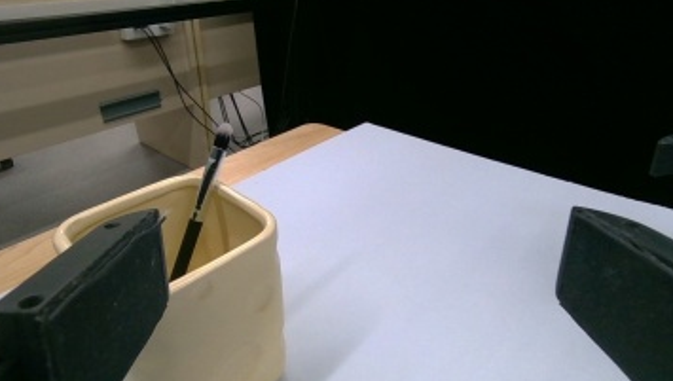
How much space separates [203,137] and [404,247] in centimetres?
148.1

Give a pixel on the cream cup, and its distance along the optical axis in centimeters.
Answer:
(201, 321), 16.4 centimeters

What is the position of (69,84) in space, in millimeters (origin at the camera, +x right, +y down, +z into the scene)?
(-808, -322, 1205)

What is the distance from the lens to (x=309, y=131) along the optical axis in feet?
2.05

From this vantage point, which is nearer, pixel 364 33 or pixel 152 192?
pixel 152 192

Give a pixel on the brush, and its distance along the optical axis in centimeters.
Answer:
[201, 199], 21.7 centimeters

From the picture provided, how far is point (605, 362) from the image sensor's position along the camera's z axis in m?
0.26

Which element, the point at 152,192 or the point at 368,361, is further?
the point at 368,361

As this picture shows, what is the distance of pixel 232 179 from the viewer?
0.49 meters

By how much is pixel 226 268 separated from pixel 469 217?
0.944 feet

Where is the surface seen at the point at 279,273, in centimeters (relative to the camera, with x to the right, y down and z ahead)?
(-2.8, 4.1, 19.8)

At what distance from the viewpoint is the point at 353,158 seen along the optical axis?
504 millimetres

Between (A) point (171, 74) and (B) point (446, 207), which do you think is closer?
(B) point (446, 207)

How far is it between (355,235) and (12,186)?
1.87 meters

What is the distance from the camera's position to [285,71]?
4.635 feet

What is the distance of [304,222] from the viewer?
382 mm

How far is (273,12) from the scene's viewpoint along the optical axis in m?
1.31

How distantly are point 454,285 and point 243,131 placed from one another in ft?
5.57

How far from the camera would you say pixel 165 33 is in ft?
4.45
